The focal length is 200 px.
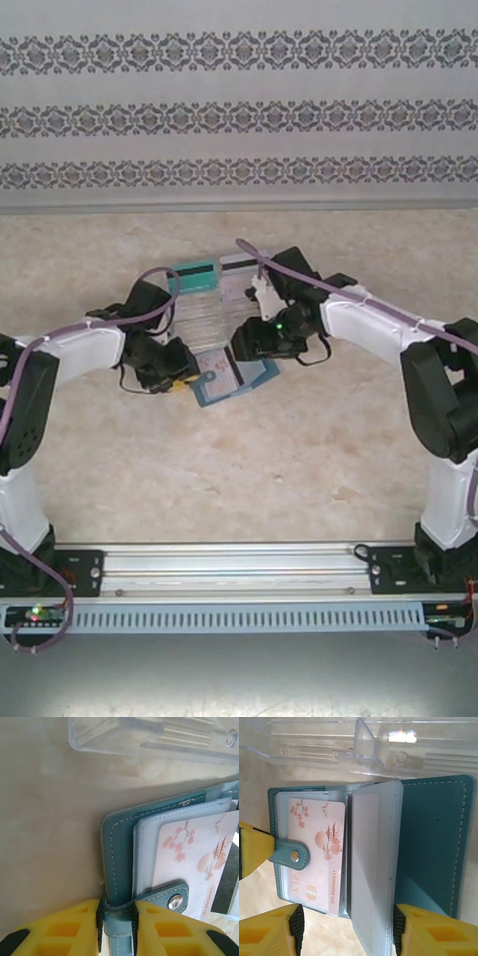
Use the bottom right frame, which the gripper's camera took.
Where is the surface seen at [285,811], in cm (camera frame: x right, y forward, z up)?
(-6.0, 16.0, 2.1)

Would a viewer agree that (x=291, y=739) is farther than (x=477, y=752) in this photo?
Yes

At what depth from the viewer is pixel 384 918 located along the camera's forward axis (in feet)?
0.32

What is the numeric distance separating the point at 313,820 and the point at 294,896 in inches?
2.81

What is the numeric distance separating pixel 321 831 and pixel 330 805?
0.066 feet

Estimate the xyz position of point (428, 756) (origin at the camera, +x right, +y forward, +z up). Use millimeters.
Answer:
(42, 123, 48)

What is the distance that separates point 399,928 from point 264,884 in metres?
0.16

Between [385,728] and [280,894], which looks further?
[280,894]

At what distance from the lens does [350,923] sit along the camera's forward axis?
6.39 inches

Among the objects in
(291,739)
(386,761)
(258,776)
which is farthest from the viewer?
(258,776)

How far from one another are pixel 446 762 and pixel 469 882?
0.07 metres

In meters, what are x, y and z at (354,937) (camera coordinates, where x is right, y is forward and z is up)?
(-0.004, 0.163, -0.083)

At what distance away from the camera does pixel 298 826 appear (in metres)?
0.16

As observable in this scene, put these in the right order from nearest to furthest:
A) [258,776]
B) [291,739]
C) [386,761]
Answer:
[386,761]
[291,739]
[258,776]

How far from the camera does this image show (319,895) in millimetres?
157

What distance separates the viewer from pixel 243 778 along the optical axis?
19.1cm

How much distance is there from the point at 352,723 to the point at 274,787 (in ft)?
0.29

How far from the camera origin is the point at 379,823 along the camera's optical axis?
0.301 feet

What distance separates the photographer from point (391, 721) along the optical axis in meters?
0.13

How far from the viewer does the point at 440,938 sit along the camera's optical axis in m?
0.07

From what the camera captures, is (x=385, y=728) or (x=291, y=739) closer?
(x=385, y=728)

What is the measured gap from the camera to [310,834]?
0.497 ft

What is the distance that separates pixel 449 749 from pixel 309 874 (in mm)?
127
